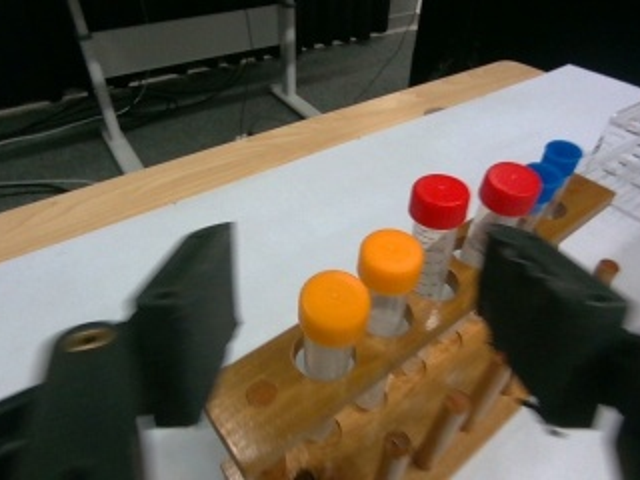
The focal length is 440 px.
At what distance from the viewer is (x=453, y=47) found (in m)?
1.491

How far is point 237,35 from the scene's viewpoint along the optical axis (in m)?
1.655

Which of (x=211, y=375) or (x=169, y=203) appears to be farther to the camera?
(x=169, y=203)

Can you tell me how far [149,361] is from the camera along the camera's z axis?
7.3cm

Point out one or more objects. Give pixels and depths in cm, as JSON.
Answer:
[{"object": "end orange-capped tube", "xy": [335, 321], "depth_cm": 12.7}]

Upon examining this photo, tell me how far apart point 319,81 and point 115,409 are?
7.229 feet

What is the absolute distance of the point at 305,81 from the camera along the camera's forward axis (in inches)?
82.88

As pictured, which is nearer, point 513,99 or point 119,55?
point 513,99

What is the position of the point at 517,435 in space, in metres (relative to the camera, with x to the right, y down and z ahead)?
(0.102, 0.101, 0.224)

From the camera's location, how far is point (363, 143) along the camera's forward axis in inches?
17.51

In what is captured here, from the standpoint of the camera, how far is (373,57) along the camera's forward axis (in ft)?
7.781

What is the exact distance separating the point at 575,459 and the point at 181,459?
0.195 m

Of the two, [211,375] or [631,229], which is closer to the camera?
[211,375]

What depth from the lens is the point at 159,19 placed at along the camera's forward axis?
70.82 inches

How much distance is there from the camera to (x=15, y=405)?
0.061 meters

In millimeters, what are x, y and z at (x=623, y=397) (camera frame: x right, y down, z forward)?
(45, 23, 64)

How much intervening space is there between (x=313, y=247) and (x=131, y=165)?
4.357ft

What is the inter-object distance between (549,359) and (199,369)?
0.061 metres
